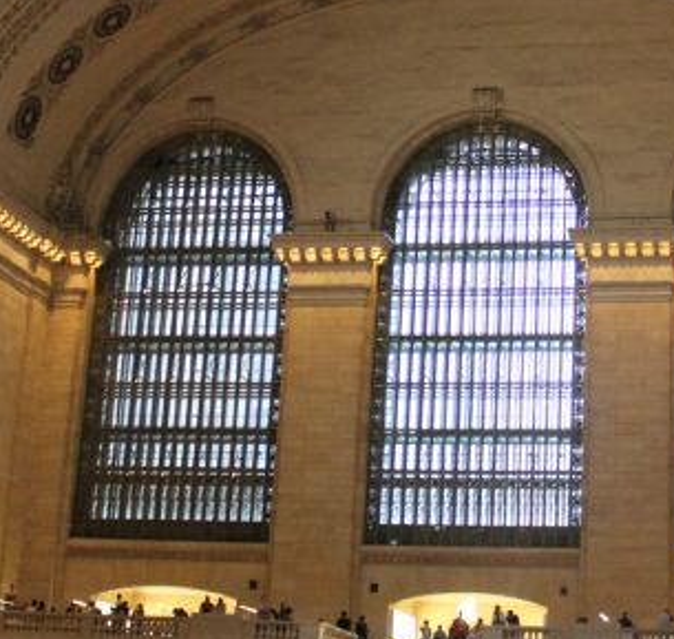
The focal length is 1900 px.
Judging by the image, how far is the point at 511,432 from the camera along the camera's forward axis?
33219 millimetres

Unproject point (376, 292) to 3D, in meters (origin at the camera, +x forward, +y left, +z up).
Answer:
(34.33, -0.72, 0.48)

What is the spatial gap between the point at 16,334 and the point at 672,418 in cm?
1170

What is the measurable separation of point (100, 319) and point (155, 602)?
17.2ft

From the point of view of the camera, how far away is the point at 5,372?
34.1 metres

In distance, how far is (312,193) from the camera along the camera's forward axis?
34.9 metres

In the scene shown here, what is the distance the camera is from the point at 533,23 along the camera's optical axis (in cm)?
3457

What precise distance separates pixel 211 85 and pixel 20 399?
675 centimetres

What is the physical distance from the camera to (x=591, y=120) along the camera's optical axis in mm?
34049

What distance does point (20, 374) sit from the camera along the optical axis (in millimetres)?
34619

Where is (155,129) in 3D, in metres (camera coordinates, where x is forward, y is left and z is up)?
(35.89, 3.40, 3.58)

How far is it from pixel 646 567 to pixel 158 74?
12.8m

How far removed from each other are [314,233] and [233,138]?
2.84m

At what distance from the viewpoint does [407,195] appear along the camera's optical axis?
34896 millimetres

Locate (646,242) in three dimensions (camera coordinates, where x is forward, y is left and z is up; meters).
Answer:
(32.76, -5.37, 1.33)

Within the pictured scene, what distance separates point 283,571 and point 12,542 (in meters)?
4.91

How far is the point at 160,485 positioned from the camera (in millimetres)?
34403

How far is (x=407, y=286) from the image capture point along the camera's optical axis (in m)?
34.5
